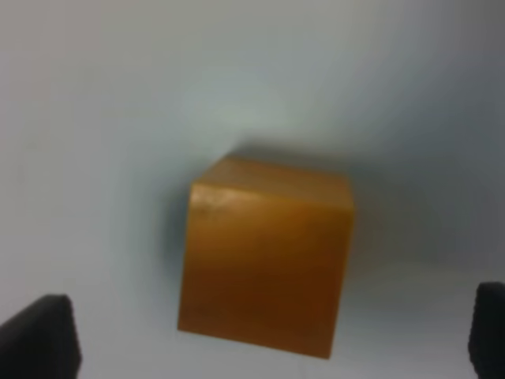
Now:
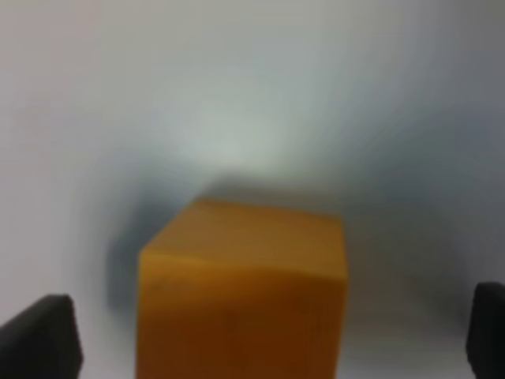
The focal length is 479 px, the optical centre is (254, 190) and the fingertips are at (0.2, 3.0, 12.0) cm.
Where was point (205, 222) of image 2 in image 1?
[234, 172]
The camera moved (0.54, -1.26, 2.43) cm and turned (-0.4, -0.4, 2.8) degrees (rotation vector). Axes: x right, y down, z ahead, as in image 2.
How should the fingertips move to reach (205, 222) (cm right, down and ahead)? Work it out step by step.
In image 1: (234, 172)
Lens distortion: small
With the camera's turn undone = (234, 172) rotated by (0.4, 0.4, -2.8) degrees = (236, 170)
Shift in y = 170 - 222 = -52 px
Pixels from centre = 170 - 190 = -20 px
Depth = (focal length * move down - pixels from centre * move ahead) / shift = (479 * (-1.26) - (-20) * 2.43) / (-52) = (-603.54 - (-48.6)) / (-52) = -554.94 / (-52) = 10.7 cm
Right of the camera = (x - centre x) * depth / focal length = (205 - 254) * 10.7 / 479 = -1.1 cm
Down from the camera = (y - centre y) * depth / focal length = (222 - 190) * 10.7 / 479 = 0.7 cm
Offset = (right, down, depth) - fingertips = (-1.1, 0.7, 10.7) - (0.2, 3.0, 12.0) = (-1.3, -2.3, -1.3) cm
Is that point where the fingertips would close? no
